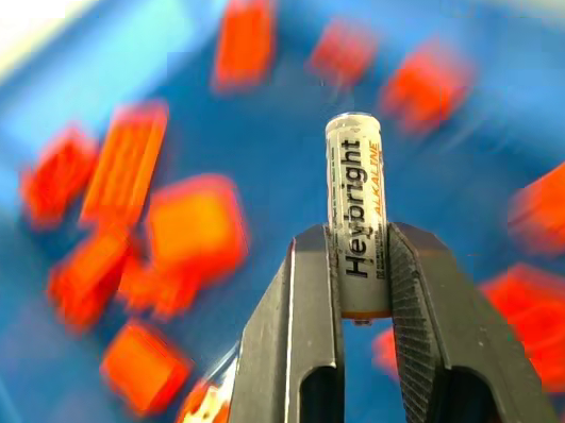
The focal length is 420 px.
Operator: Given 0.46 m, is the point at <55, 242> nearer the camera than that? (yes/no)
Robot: Yes.
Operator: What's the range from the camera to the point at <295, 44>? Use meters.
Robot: ~0.239 m.
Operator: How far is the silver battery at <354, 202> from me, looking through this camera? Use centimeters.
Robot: ~9.6 cm.
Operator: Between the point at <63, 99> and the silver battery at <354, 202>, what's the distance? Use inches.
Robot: ~8.5 in.
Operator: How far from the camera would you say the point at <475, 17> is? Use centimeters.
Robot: ~19.0 cm.
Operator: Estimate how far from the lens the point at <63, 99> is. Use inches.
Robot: ~9.6 in.
